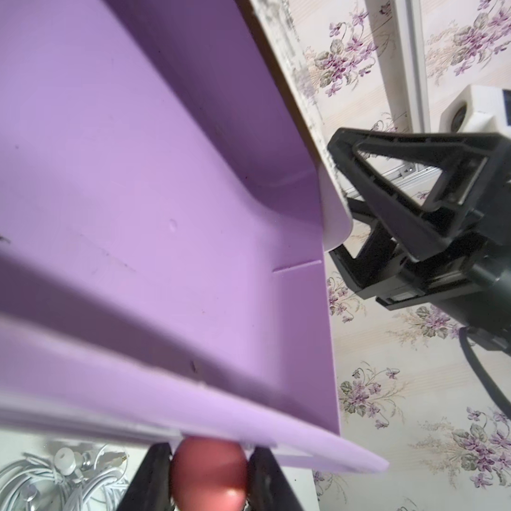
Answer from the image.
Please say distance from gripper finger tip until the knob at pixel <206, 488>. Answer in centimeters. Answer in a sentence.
The knob at pixel <206, 488> is 1.1 cm away.

